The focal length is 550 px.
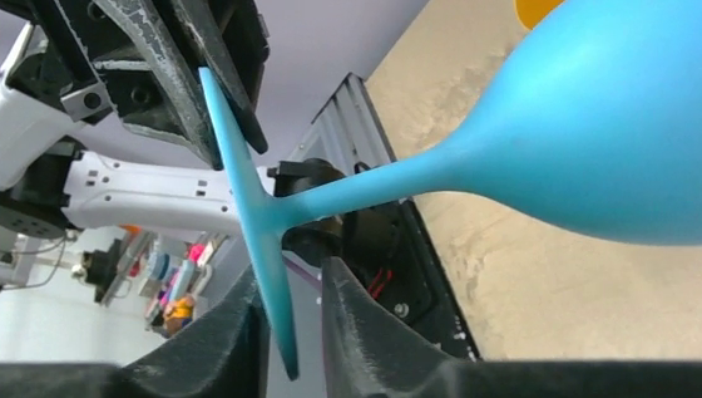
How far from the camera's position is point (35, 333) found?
264.1 centimetres

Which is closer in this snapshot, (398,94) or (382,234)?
(382,234)

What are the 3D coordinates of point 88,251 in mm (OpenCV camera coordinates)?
(-812, 162, 1611)

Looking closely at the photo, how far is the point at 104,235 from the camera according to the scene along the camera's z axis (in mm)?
1655

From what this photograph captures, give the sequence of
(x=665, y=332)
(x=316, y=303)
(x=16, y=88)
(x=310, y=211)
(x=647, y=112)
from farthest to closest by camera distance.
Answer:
(x=316, y=303), (x=665, y=332), (x=16, y=88), (x=310, y=211), (x=647, y=112)

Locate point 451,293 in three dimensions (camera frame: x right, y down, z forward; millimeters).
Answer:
(91, 86, 505)

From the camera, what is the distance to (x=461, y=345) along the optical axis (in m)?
0.470

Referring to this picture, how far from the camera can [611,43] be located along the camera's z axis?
0.108 meters

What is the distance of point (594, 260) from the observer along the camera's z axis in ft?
1.333

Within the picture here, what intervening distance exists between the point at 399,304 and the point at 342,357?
0.466m

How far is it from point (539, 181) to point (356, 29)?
646mm

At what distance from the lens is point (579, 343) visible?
1.294 ft

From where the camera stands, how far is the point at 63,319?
9.087 ft

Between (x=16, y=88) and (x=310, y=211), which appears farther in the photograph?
(x=16, y=88)

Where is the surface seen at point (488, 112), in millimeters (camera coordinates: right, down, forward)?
(30, -19, 124)

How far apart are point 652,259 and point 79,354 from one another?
9.648 feet

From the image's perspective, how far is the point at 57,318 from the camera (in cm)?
275.2

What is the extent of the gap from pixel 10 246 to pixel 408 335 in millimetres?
1195

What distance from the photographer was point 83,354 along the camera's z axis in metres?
2.717

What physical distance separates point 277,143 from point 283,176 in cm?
35.0

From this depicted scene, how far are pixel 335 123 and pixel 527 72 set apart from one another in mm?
658

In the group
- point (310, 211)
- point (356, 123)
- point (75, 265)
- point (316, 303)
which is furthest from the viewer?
point (75, 265)

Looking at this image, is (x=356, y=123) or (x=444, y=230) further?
(x=356, y=123)
